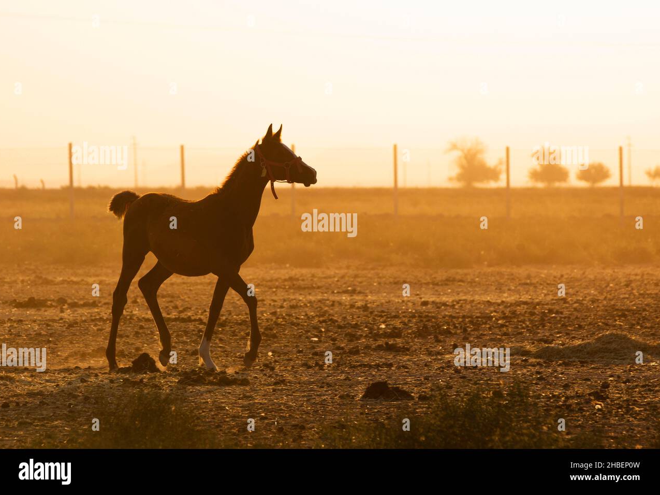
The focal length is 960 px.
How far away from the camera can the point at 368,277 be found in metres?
22.8

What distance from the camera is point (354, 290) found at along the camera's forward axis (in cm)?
2009

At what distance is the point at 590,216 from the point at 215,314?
29.7 metres

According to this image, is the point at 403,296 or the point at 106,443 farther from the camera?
the point at 403,296

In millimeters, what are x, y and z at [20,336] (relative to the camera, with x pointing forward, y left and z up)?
(13559, 4372, -1256)

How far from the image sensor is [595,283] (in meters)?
21.1

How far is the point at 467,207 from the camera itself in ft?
188

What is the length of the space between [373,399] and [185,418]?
214cm

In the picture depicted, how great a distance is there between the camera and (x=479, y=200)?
65821 mm

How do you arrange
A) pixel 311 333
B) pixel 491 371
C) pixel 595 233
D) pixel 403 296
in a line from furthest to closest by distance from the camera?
1. pixel 595 233
2. pixel 403 296
3. pixel 311 333
4. pixel 491 371

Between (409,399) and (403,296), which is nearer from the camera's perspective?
(409,399)

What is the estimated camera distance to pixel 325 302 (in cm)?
1780

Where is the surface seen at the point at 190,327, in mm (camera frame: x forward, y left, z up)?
(14561, 2123, -1215)

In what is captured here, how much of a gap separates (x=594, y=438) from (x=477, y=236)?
21332 millimetres

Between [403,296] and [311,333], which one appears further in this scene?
[403,296]

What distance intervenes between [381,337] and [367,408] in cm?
486

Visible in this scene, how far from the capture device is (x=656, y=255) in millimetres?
26539

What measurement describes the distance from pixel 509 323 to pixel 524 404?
7216 millimetres

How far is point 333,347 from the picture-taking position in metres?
12.6

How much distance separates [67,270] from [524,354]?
51.8 ft

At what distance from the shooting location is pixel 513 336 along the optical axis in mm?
13510

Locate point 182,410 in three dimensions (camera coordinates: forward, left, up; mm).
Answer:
(8093, 1246, -1374)
